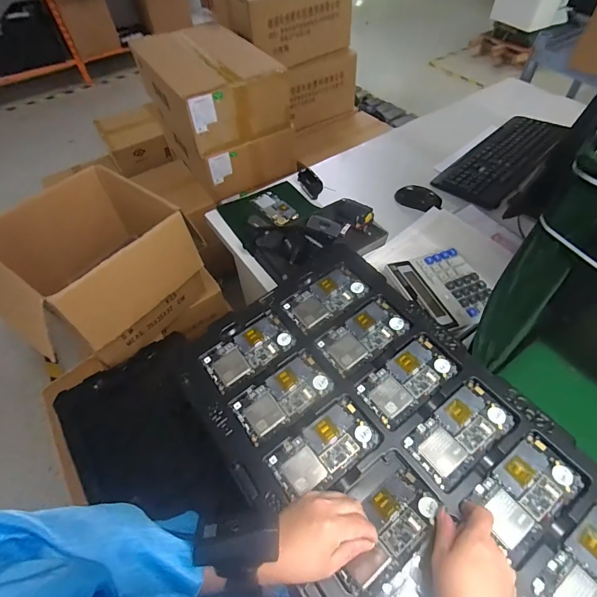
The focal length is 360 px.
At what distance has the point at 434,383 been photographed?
0.459 m

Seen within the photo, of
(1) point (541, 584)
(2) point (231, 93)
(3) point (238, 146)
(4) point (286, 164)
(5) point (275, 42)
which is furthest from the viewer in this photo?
(5) point (275, 42)

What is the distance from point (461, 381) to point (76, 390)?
87.3cm

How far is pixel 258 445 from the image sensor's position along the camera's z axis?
1.428 ft

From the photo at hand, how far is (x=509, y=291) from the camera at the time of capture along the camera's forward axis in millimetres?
420

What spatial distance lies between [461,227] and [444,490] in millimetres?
540

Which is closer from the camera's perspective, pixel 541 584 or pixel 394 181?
pixel 541 584

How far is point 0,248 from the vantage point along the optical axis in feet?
3.017

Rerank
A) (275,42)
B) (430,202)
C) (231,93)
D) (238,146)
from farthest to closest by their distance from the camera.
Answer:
1. (275,42)
2. (238,146)
3. (231,93)
4. (430,202)

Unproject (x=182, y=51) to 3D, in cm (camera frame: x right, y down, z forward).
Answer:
(-43.1, -92.0, 132.8)

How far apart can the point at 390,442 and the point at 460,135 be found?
3.101 feet

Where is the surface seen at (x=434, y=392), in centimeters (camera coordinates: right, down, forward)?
(17.2, 11.9, 45.3)

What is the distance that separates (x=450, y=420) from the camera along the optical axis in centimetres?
43.3

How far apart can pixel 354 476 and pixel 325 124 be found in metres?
1.677

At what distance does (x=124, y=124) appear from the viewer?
1652 millimetres

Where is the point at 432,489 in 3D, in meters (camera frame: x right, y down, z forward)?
(0.147, 0.209, 0.391)

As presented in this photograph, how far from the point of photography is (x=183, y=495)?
2.520 feet

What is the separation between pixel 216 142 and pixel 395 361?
96.4 cm

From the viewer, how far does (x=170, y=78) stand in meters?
1.161

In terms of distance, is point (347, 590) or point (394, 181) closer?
point (347, 590)

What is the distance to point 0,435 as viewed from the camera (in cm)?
124.4

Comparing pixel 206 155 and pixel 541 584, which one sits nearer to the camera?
pixel 541 584

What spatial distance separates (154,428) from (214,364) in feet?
1.544
